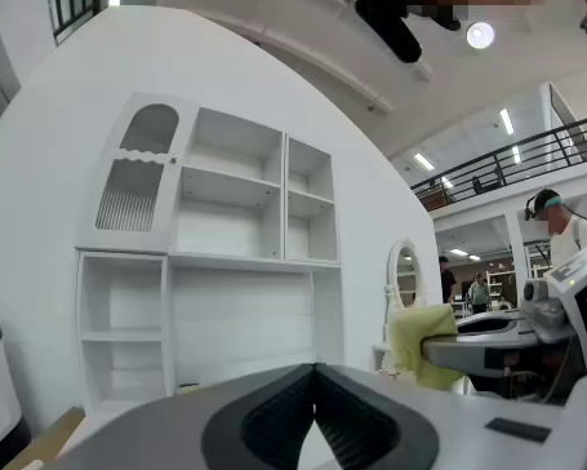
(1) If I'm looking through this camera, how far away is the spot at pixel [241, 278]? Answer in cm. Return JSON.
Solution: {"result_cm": 89.0}
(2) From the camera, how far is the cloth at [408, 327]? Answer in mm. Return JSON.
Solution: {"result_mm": 150}
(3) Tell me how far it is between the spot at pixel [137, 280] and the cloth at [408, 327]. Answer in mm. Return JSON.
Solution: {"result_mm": 914}
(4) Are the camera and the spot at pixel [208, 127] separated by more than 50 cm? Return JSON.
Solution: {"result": true}
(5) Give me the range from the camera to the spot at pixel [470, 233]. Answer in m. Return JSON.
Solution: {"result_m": 3.301}
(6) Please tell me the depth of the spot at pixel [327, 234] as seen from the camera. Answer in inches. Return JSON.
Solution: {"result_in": 37.7}
